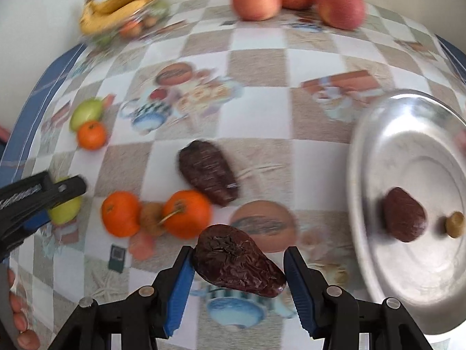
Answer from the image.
To guide a person at the camera from the dark wrinkled date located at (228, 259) to the small round fruit located at (121, 206), do I say go right or left?
left
After turning this image a quarter turn counterclockwise, is the small round fruit located at (121, 206) above or below the dark wrinkled date?
below
